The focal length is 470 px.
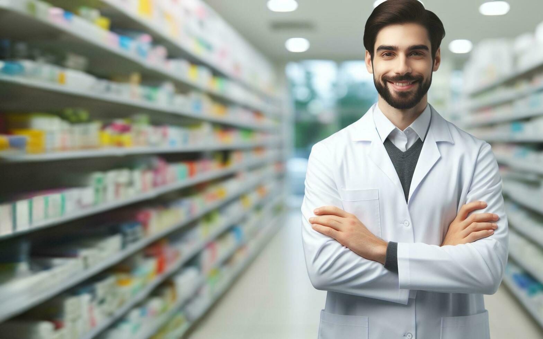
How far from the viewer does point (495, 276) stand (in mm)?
1468

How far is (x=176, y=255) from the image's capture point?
376cm

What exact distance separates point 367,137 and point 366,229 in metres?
0.35

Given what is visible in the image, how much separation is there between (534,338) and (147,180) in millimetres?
3439

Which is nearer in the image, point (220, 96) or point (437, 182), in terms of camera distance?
point (437, 182)

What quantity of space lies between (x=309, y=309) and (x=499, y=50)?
13.5 feet

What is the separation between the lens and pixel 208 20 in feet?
17.5

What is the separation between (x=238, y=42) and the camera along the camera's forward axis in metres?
6.84

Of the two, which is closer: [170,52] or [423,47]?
[423,47]

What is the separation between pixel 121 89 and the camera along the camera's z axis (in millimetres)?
2795

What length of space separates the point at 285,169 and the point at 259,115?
2.41m

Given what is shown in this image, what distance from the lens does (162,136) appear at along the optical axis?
3473mm

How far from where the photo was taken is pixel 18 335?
2018 mm

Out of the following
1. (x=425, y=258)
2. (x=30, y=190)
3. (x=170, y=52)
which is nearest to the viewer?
(x=425, y=258)

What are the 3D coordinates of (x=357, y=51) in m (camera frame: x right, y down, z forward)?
(1.61, -2.19, 8.66)

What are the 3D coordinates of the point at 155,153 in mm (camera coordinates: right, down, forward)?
(-982, -139, 3941)

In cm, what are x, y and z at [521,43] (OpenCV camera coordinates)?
(295, -149, 550)

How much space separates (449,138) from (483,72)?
5.69 metres

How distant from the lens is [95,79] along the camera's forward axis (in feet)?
7.77

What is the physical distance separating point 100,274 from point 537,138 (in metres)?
3.90

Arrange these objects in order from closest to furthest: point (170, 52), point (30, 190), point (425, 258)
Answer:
point (425, 258) < point (30, 190) < point (170, 52)

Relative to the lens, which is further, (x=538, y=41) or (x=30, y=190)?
(x=538, y=41)

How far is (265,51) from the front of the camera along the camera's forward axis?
872 cm
